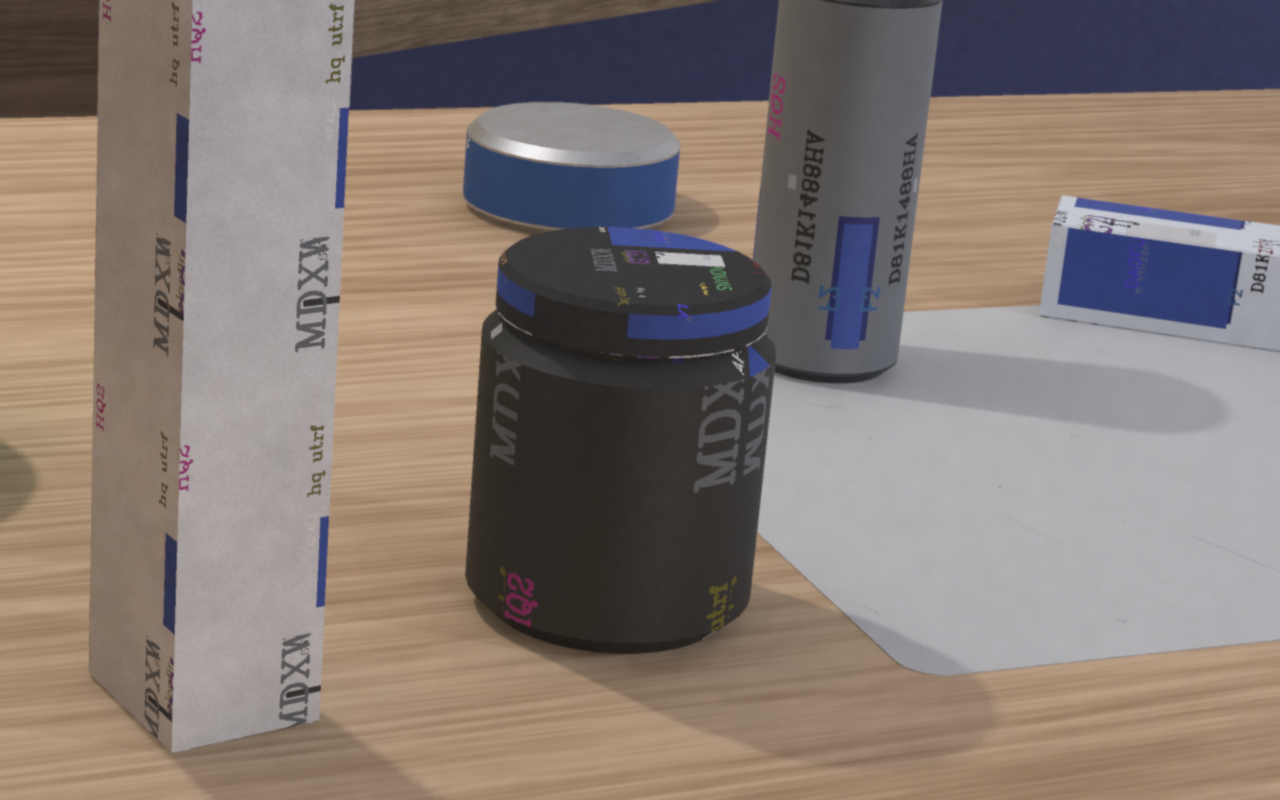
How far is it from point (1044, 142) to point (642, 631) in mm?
628

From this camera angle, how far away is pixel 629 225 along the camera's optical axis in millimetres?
1041

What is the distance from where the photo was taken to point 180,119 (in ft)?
1.872

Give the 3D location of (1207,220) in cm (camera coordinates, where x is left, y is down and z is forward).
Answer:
(-21.2, -6.7, 100.3)

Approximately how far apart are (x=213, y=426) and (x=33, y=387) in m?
0.259

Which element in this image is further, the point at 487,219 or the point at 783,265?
the point at 487,219

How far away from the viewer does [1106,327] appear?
0.988 m

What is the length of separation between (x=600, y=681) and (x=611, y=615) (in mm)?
17

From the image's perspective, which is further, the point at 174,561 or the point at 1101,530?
the point at 1101,530

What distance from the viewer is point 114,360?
0.615 meters

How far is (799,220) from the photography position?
88.3 centimetres

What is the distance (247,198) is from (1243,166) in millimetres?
757

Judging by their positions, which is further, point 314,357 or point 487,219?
point 487,219

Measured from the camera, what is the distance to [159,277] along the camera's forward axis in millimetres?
590

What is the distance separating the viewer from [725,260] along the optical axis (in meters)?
0.698

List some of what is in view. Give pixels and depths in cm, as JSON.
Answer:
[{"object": "jar", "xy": [620, 438], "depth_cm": 66.3}]

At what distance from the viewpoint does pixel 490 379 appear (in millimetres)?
681

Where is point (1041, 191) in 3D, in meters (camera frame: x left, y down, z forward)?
(-0.175, -0.091, 1.168)
